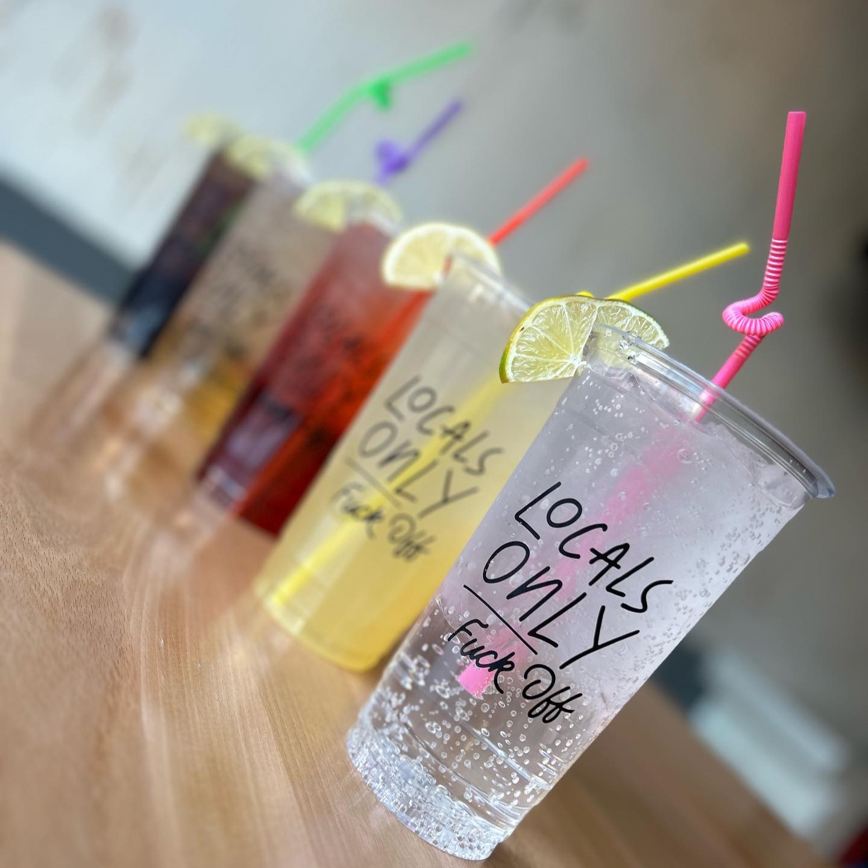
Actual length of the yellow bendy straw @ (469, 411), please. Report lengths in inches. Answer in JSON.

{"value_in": 9.0}

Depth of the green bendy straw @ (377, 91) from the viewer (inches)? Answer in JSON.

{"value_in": 26.6}

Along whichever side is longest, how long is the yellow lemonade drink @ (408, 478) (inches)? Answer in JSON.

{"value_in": 6.3}

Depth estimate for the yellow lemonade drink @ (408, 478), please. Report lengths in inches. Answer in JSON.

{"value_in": 21.5}

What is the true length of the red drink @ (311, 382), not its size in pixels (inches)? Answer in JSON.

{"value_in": 6.0}

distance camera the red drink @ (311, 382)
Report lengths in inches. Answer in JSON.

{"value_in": 27.0}

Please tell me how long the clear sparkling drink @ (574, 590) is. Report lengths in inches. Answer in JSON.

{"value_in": 6.6}

